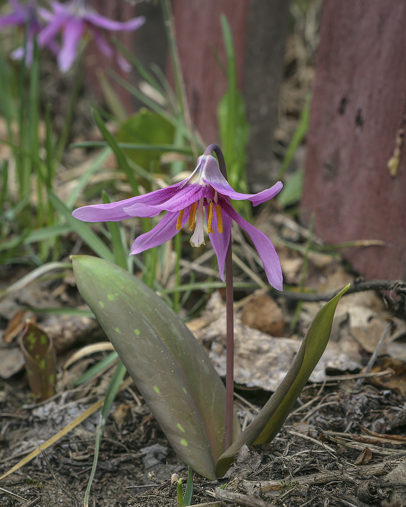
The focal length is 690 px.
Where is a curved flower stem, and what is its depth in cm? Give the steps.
Location: (229, 319)
Endpoints: (216, 144), (229, 446)
Apparent size = √((229 - 216)² + (446 - 144)²) = 302 px
Physical size ≈ 12.5 cm
Depth = focal length · physical size / apparent size = 690 · 12.5 / 302 = 28.6 cm
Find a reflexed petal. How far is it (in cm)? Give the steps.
Location: (127, 203)
Endpoints: (75, 217), (186, 180)
Apparent size = √((186 - 75)² + (217 - 180)²) = 117 px
Physical size ≈ 4.6 cm
Depth = focal length · physical size / apparent size = 690 · 4.6 / 117 = 27.1 cm
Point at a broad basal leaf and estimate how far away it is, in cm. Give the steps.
Location: (159, 360)
Endpoints: (87, 255), (215, 476)
Apparent size = √((215 - 87)² + (476 - 255)²) = 255 px
Physical size ≈ 11.0 cm
Depth = focal length · physical size / apparent size = 690 · 11.0 / 255 = 29.8 cm
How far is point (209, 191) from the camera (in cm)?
27.4
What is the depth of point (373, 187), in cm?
42.6
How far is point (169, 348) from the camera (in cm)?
30.3
